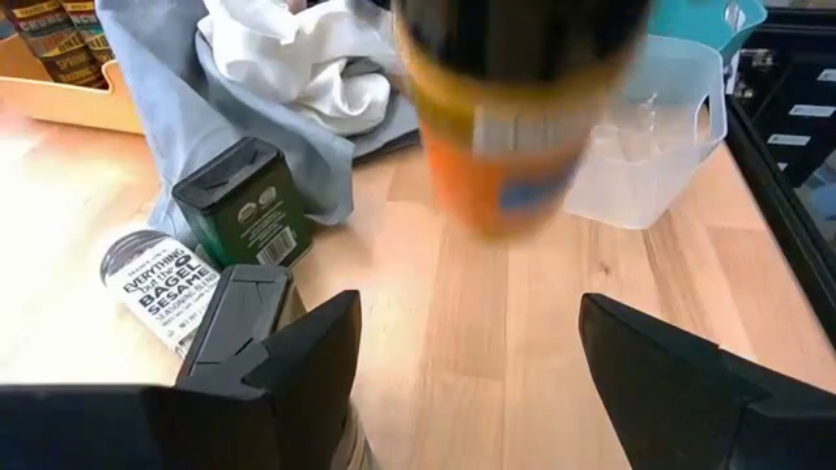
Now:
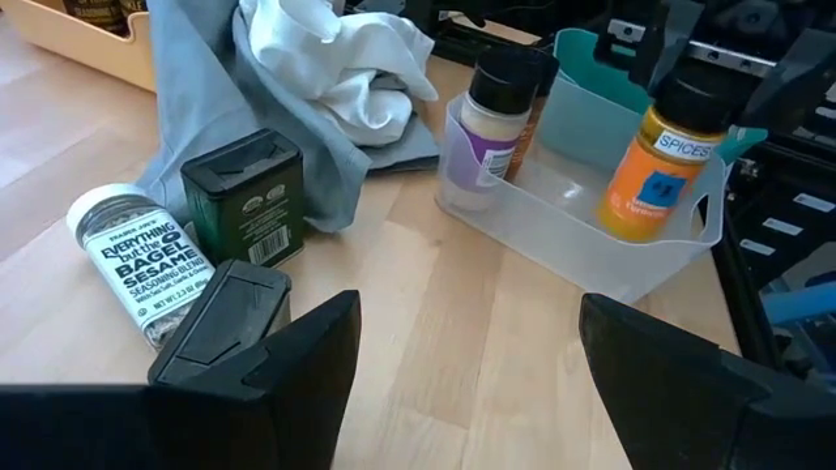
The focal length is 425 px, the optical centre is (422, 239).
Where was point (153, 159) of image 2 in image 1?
[159, 196]
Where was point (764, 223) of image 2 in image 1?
[791, 112]
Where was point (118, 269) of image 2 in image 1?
[141, 300]
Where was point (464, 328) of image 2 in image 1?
[483, 286]
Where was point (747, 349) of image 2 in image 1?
[790, 247]
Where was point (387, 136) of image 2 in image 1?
[371, 119]
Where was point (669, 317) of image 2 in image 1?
[695, 230]
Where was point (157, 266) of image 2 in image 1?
[175, 290]
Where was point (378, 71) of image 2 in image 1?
[347, 58]
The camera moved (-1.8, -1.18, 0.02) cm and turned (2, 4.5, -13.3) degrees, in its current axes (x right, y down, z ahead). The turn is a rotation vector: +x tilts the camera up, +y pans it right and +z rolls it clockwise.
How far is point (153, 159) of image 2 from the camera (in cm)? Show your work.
Match in image 1: (159, 196)
Lens distortion: small
With the camera's turn undone = (159, 196) rotated by (-2, -4.5, 13.3) degrees = (129, 143)
Shift in x = 129 - 153 = -24 px
Pixels from centre = 129 - 422 = -293 px
Depth = (focal length · move right - pixels from centre · move ahead) / shift = (425 · (-1.8) - (-293) · 0.02) / (-24) = (-765 - (-5.86)) / (-24) = -759.14 / (-24) = 31.6 cm
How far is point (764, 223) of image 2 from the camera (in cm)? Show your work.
Match in image 1: (791, 112)
Lens distortion: small
With the camera's turn undone = (791, 112) rotated by (-2, -4.5, 13.3) degrees = (750, 213)
Shift in x = 750 - 764 = -14 px
Pixels from centre = 750 - 422 = 328 px
Depth = (focal length · move right - pixels from centre · move ahead) / shift = (425 · (-1.8) - 328 · 0.02) / (-14) = (-765 - 6.56) / (-14) = -771.56 / (-14) = 55.1 cm
